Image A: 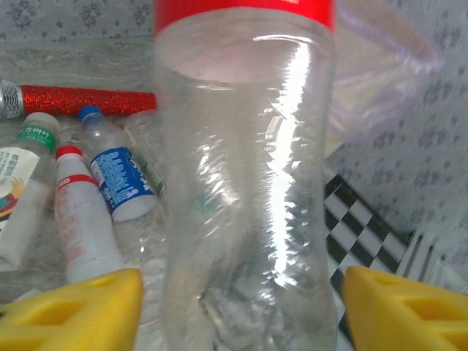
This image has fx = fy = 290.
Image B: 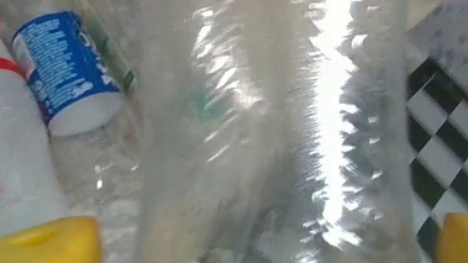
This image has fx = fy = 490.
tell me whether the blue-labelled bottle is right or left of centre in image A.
left

